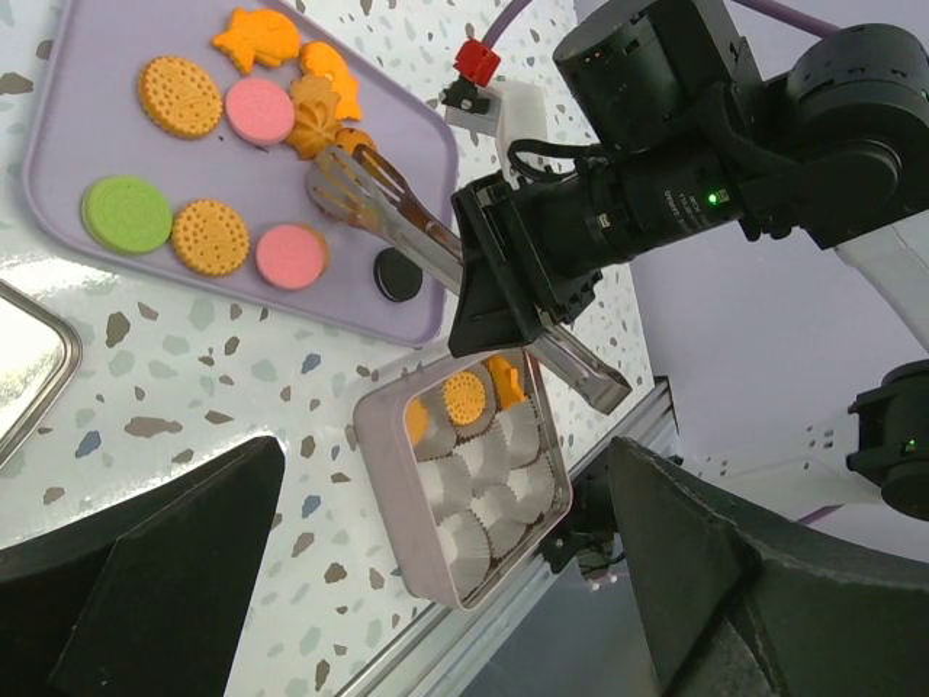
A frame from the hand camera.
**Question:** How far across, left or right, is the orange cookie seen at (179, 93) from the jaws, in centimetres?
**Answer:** Best guess: 17.1 cm left.

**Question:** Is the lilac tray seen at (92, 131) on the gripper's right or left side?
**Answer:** That's left.

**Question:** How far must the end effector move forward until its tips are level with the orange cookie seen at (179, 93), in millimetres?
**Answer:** The orange cookie seen at (179, 93): 268 mm.

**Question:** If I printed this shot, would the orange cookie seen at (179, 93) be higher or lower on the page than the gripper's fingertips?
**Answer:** The orange cookie seen at (179, 93) is higher in the shot.

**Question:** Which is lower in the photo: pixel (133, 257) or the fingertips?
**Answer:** The fingertips are lower in the photo.

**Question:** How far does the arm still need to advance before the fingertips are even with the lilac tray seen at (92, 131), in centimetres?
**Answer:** 22.5 cm more.

